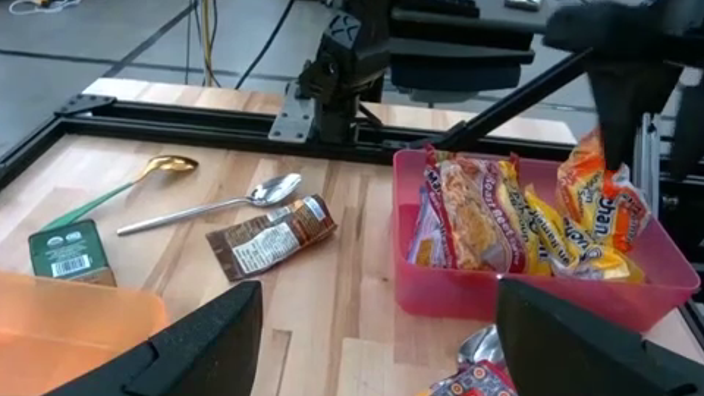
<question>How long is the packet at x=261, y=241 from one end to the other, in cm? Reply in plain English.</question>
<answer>Around 12.1 cm long.</answer>
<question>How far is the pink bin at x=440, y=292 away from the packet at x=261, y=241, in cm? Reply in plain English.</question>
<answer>About 18.8 cm.</answer>
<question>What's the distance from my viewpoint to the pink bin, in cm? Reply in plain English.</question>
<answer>40.8 cm or so.</answer>
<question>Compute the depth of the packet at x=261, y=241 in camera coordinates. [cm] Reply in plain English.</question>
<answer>48.7 cm, roughly.</answer>
